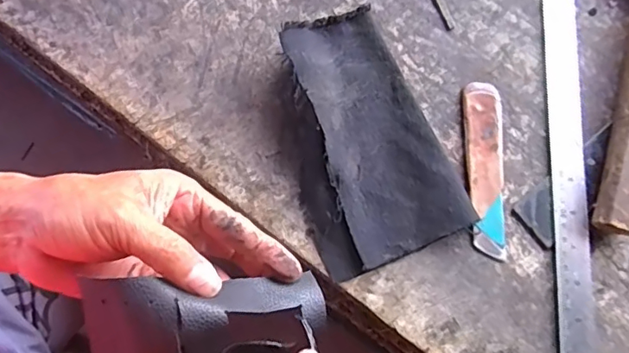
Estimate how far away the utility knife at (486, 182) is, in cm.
39.0
